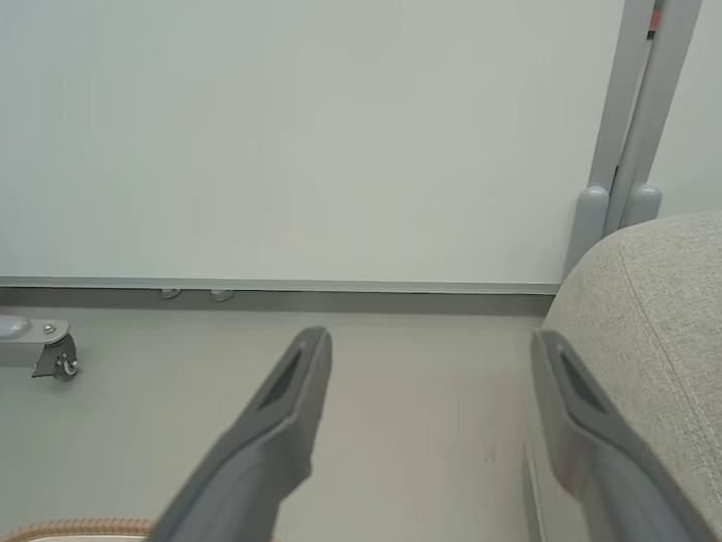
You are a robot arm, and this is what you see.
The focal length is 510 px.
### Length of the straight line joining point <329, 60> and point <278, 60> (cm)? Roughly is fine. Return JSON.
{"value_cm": 6}

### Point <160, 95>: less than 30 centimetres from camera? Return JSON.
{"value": false}

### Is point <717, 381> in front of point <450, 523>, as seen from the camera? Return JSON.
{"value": true}

